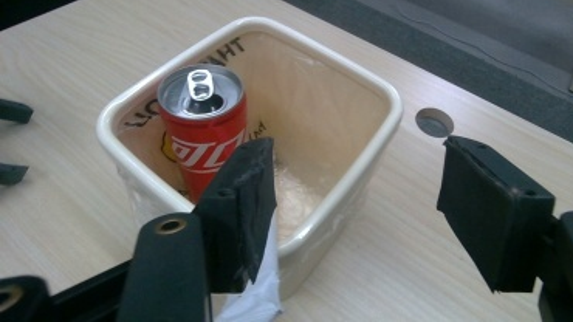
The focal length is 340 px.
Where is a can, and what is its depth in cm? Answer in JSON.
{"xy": [203, 126], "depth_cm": 20.7}
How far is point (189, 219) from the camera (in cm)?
6.5
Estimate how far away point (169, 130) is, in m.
0.217
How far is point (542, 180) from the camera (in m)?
0.391
